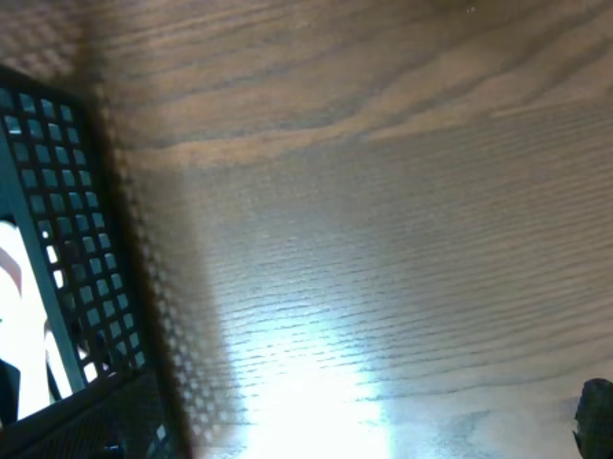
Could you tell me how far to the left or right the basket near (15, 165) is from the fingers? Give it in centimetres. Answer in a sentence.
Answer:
The arm's lateral step to align the jaws with the basket near (15, 165) is 14.9 cm left.
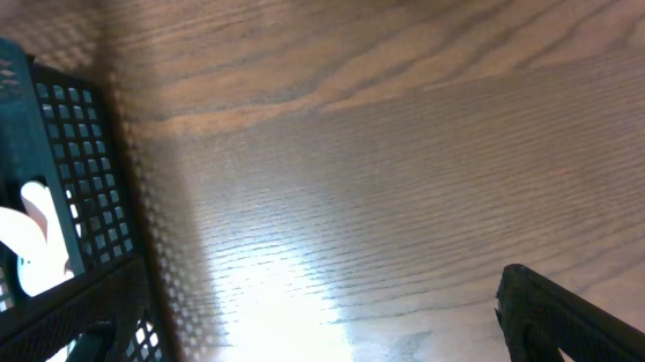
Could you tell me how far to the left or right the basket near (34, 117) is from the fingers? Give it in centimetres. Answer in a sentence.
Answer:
The arm's lateral step to align the jaws with the basket near (34, 117) is 15.6 cm left.
